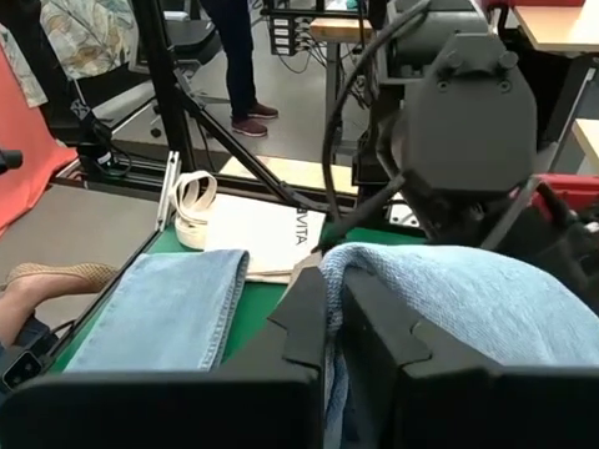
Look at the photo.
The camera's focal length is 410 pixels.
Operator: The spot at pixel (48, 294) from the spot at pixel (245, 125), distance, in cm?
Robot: About 217.4 centimeters, straight-line.
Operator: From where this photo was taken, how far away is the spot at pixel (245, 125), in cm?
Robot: Approximately 283.0 centimeters.
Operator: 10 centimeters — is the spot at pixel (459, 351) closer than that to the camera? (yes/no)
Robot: yes
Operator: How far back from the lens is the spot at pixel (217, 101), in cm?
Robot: The camera is 296.9 centimeters from the spot at pixel (217, 101).
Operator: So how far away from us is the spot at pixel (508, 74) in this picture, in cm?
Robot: It's roughly 19.0 centimeters from the lens.
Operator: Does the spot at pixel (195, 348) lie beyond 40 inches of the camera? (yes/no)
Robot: no
